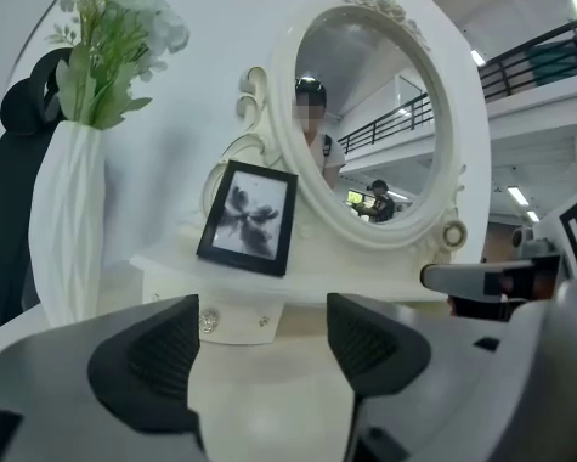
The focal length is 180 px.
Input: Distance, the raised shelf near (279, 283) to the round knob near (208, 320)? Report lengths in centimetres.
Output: 9.1
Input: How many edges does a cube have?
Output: Twelve edges
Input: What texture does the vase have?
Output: The vase has a ridged, faceted surface with slanting folds.
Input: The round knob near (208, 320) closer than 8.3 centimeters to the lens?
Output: No
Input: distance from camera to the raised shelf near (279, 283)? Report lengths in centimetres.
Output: 21.5
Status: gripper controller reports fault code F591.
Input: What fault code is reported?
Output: The reported fault code is F591.
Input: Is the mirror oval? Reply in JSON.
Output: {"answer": "yes"}
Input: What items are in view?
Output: Oval mirror, framed picture, vase with flowers, white dresser, gripper jaws
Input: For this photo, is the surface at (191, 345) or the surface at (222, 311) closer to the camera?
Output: surface at (191, 345)
